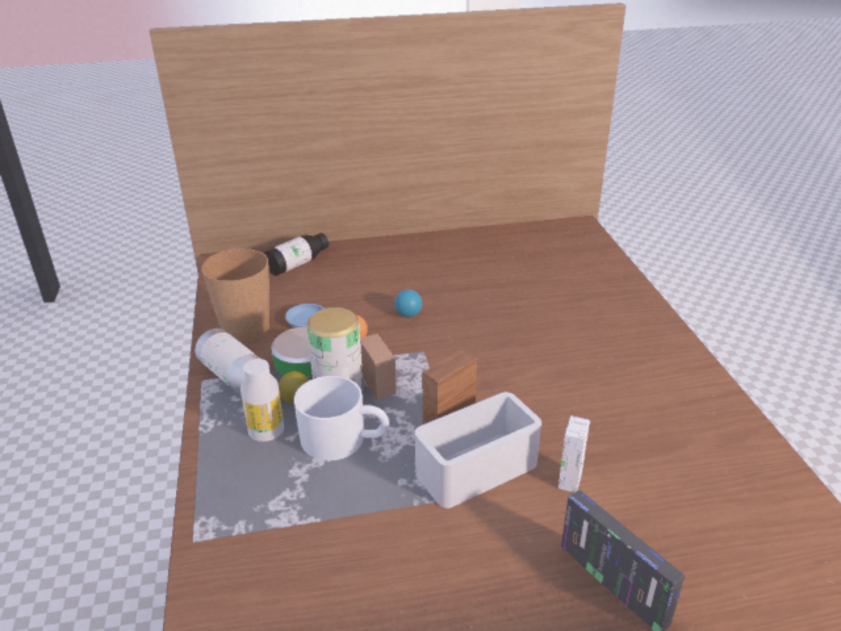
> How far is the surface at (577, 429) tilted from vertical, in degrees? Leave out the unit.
89
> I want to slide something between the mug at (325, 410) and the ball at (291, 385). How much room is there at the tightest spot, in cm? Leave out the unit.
3.2
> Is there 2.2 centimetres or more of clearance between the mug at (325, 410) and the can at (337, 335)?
No.
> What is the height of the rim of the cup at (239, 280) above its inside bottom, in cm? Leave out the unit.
11.5
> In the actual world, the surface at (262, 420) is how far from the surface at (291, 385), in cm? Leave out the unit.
7.0
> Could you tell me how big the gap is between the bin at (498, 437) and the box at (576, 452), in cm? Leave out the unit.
3.2
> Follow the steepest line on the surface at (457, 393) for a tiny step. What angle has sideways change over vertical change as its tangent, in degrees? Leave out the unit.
0
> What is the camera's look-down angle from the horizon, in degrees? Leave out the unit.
34
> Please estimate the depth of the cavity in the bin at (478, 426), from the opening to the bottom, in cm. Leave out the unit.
6.0
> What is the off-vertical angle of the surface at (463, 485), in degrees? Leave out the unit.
0
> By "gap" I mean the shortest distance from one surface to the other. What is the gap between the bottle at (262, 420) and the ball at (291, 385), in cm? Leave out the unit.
2.1
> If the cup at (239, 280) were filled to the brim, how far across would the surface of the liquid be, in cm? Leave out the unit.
9.1
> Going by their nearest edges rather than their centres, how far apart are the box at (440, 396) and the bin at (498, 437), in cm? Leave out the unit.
1.5
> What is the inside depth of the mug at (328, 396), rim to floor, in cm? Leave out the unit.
6.2
